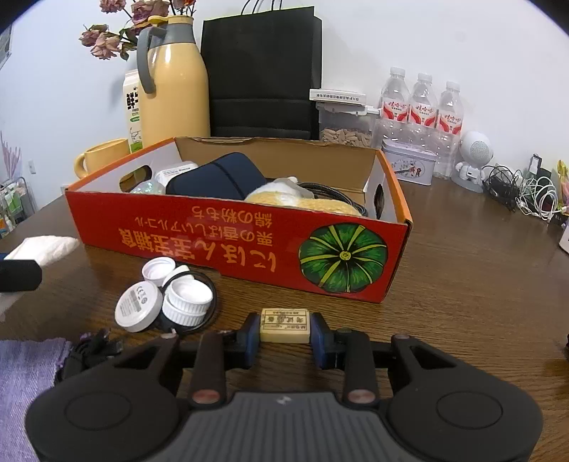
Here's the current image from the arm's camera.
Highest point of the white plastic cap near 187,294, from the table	2.5 cm
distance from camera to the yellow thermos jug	36.2 cm
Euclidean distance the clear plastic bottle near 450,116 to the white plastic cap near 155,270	57.8 cm
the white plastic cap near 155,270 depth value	19.9 cm
